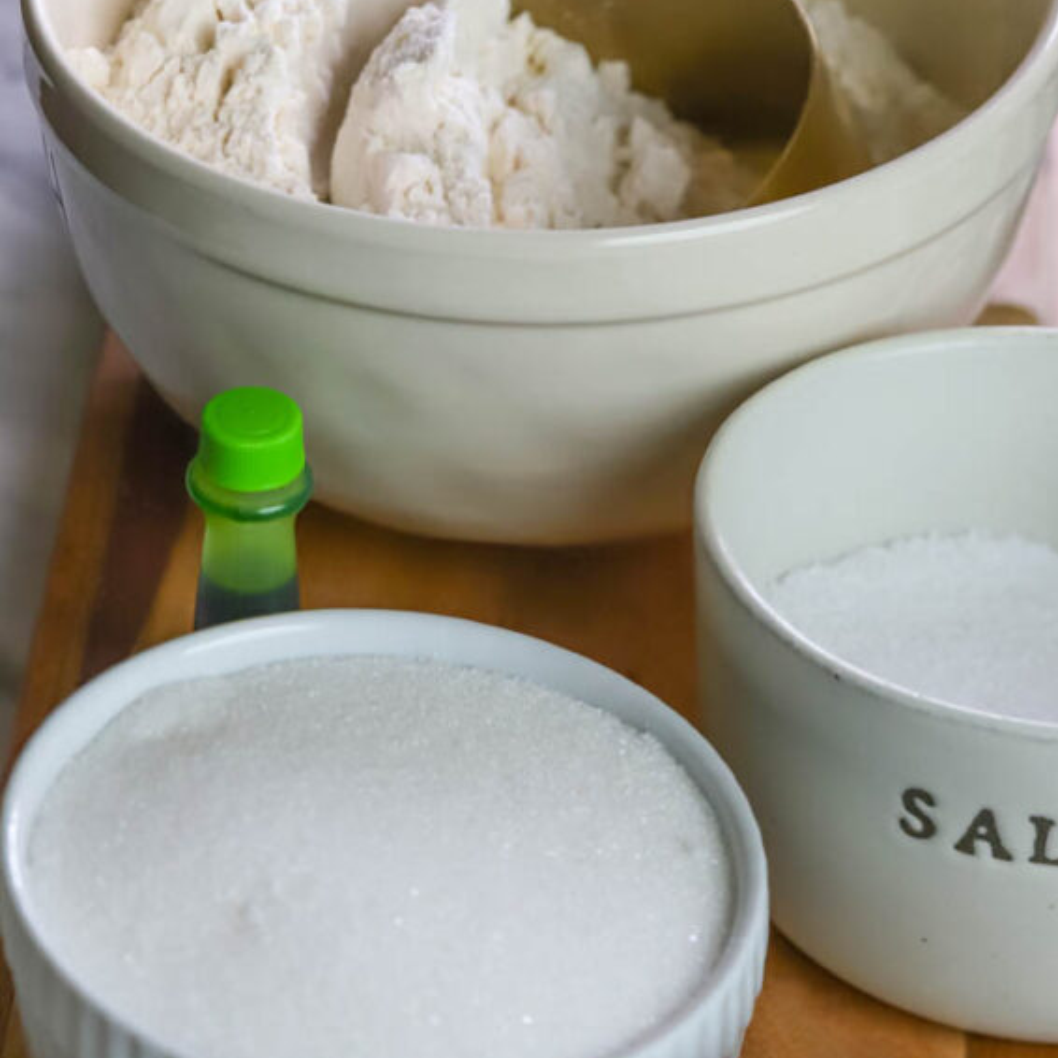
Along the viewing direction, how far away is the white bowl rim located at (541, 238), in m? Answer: 0.461 m
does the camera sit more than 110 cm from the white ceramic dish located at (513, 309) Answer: no
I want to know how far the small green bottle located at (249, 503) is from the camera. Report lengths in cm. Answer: 45.5 cm
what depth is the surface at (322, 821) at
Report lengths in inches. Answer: 16.7 in
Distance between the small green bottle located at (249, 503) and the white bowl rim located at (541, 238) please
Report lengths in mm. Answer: 52 mm
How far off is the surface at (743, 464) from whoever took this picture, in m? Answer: 0.470 m
